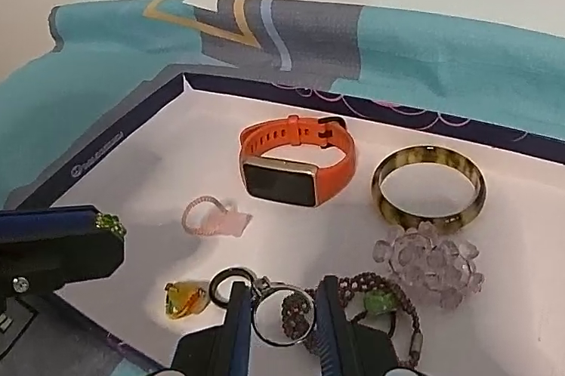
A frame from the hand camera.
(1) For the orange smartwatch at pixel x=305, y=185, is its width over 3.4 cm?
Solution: yes
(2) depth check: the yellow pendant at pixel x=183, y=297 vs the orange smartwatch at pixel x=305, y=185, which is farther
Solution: the orange smartwatch
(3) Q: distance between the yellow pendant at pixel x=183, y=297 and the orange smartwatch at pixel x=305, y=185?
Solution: 8.4 cm
